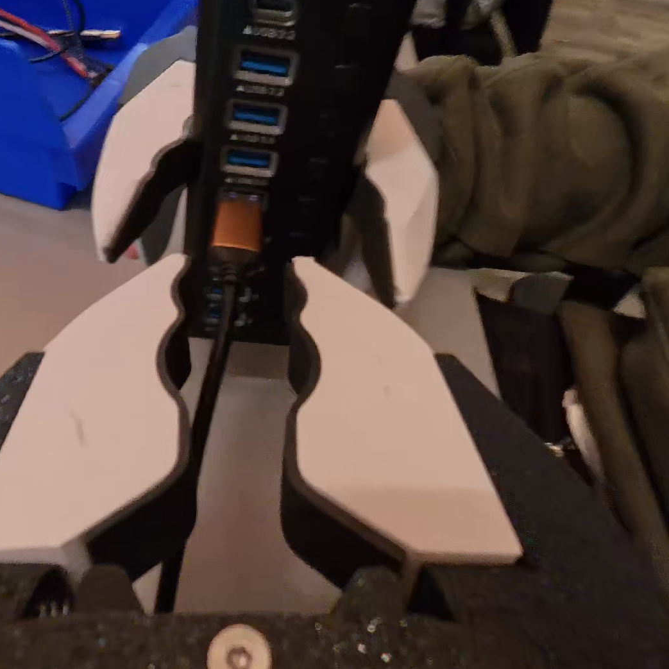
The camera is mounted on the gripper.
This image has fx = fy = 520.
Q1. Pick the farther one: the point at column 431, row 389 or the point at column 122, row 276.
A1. Looks like the point at column 122, row 276.

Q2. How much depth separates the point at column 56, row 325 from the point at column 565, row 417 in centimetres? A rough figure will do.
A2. I'd say 8 centimeters.

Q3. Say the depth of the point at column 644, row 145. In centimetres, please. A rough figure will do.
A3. Close to 31 centimeters.

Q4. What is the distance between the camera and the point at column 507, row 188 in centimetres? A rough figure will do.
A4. The point at column 507, row 188 sits about 30 centimeters away.

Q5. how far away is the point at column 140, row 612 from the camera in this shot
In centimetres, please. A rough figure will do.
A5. 5 centimeters, roughly.

